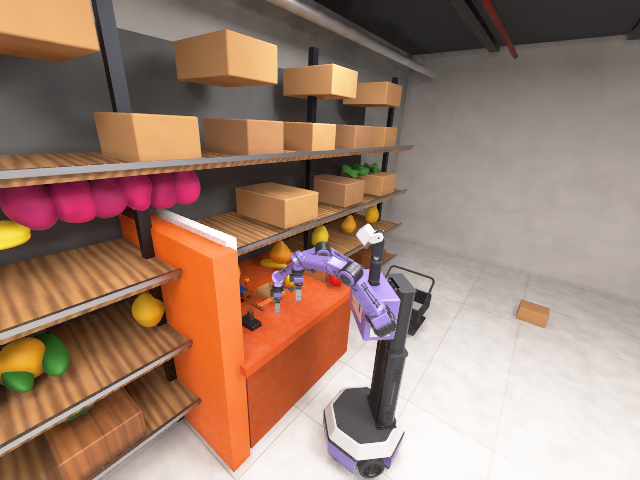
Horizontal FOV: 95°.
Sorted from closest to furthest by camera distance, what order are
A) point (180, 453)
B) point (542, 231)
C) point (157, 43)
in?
point (157, 43)
point (180, 453)
point (542, 231)

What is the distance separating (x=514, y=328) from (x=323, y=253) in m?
2.831

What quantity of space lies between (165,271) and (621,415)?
3.468 metres

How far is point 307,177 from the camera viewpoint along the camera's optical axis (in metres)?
2.548

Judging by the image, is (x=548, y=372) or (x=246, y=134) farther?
(x=548, y=372)

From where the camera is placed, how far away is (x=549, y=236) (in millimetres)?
4238

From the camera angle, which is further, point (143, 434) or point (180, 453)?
point (180, 453)

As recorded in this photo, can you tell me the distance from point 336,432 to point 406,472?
51.6 cm

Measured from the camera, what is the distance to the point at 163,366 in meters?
2.048

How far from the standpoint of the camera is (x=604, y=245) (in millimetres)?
3900

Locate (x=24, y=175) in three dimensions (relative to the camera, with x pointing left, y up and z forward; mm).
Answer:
(948, 207, 934)

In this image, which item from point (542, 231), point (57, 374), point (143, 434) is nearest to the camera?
point (57, 374)

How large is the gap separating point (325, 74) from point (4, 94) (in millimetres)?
1769

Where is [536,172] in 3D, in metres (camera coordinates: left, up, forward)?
(-3.075, 0.959, 4.132)

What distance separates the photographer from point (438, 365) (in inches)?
105.48

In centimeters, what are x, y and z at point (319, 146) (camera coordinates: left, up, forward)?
(0.4, 71.5, 222.4)

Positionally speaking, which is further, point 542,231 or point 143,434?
point 542,231

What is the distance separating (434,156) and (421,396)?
385.4 cm

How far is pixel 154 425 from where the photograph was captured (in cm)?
165.4

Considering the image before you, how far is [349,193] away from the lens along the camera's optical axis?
2709mm

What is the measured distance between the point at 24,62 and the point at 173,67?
2.360ft

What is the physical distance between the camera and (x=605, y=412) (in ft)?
7.540

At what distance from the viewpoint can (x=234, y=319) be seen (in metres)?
1.455
